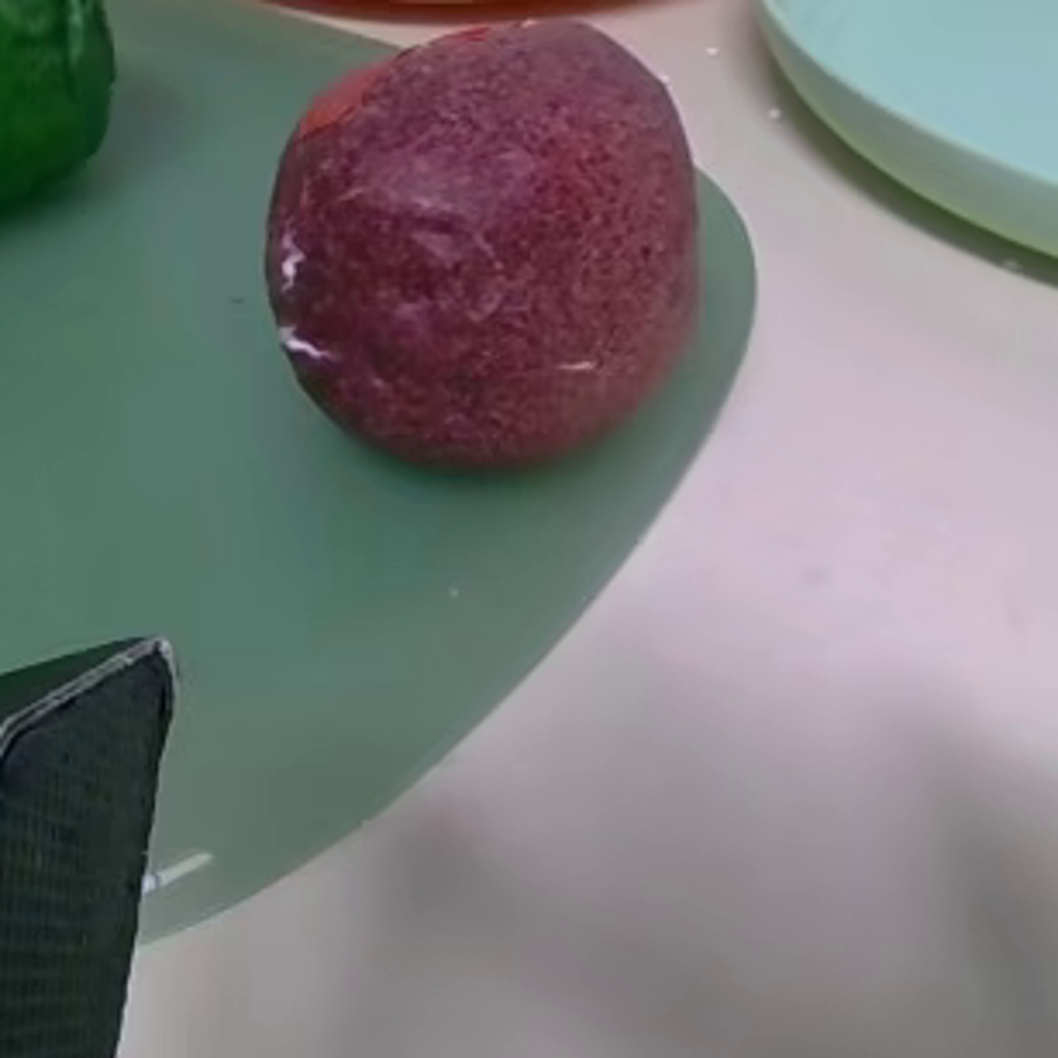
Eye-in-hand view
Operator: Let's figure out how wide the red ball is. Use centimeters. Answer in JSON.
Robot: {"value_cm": 5.7}
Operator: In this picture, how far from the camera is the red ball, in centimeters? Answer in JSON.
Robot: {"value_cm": 16.8}
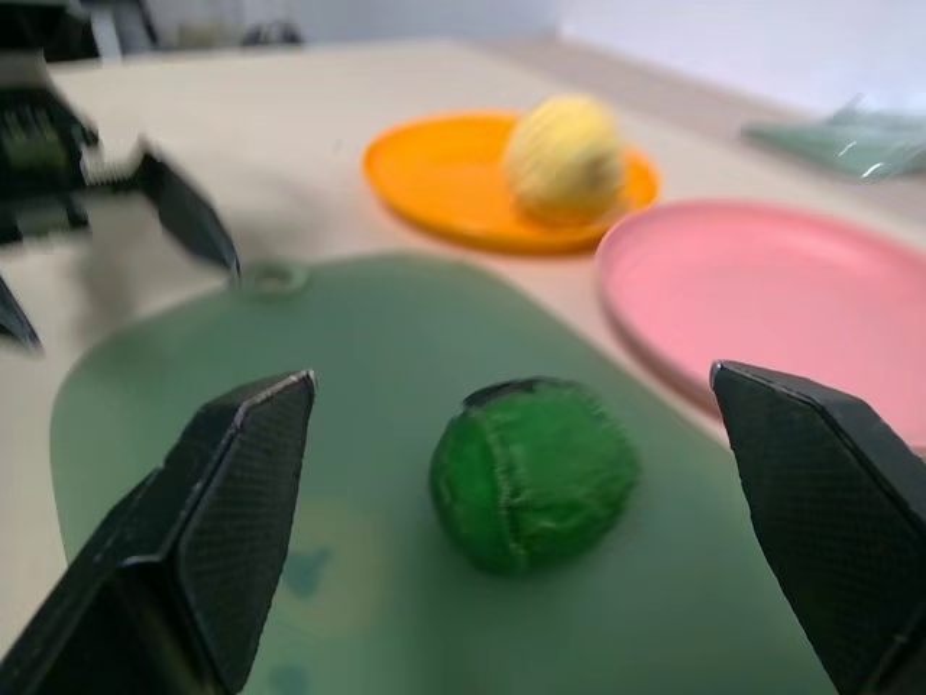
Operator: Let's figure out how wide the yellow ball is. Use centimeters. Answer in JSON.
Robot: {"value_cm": 6.9}
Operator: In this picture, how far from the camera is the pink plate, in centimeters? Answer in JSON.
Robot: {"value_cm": 31.3}
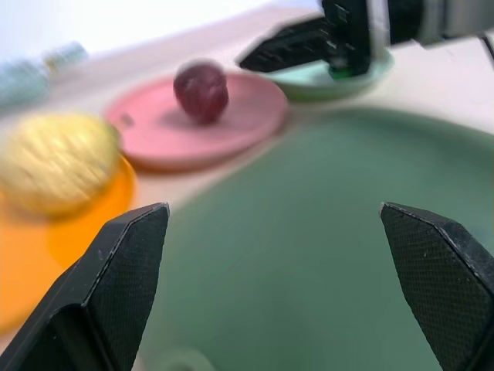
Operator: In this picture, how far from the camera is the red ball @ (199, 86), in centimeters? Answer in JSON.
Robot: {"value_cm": 30.2}
